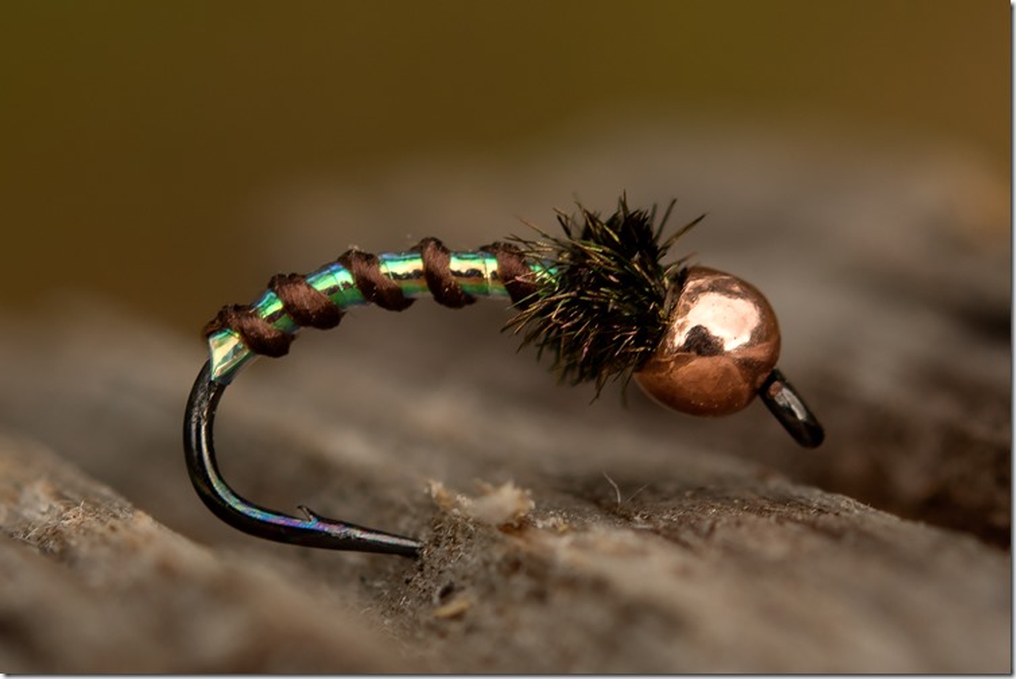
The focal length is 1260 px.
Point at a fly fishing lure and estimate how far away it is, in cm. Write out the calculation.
Location: (561, 317)
Edge pixels: (194, 387), (766, 301)
Size in pixels = sqrt((766 - 194)^2 + (387 - 301)^2) = 578 px
Physical size ≈ 1.2 cm
Depth = focal length * physical size / size in pixels = 1260 * 1.2 / 578 = 2.6 cm
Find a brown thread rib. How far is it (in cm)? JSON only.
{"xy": [372, 293], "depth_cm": 2.6}
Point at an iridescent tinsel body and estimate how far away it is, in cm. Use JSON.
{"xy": [351, 295], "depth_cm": 2.6}
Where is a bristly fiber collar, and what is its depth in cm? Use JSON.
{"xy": [600, 293], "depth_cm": 2.5}
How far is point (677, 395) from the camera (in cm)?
2.5
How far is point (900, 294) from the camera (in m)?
0.031
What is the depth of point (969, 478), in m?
0.026
